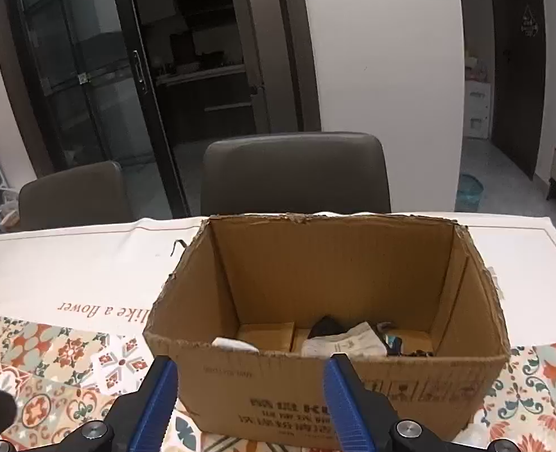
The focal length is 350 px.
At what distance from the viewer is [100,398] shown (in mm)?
322

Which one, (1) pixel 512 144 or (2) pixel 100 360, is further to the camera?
(1) pixel 512 144

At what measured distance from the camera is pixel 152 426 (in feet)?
0.257

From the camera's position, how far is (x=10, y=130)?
1.491 meters

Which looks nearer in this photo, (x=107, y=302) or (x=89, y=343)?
(x=89, y=343)

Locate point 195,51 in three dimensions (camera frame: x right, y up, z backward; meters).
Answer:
(-0.835, 1.914, -3.345)

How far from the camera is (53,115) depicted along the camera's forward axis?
61.56 inches

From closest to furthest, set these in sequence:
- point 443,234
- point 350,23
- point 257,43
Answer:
point 443,234 < point 350,23 < point 257,43

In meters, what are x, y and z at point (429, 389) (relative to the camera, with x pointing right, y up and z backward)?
(0.093, -0.094, -0.176)

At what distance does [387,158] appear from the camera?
1.387 metres

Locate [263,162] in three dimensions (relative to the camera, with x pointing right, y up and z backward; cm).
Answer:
(-2.8, 12.6, -68.2)

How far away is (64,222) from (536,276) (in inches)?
38.68

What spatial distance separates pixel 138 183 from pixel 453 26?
169.5 cm

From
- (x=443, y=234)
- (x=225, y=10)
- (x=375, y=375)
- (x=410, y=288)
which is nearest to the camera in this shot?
(x=375, y=375)

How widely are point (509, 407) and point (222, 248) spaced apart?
0.341m

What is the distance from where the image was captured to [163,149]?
1598mm

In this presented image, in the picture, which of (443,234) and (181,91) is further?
(181,91)

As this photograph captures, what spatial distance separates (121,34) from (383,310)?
1616 millimetres

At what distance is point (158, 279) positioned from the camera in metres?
0.506

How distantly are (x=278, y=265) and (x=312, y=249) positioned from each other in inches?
1.56

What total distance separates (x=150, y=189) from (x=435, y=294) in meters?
1.721

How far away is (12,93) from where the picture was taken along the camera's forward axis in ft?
4.554

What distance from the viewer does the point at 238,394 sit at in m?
0.219
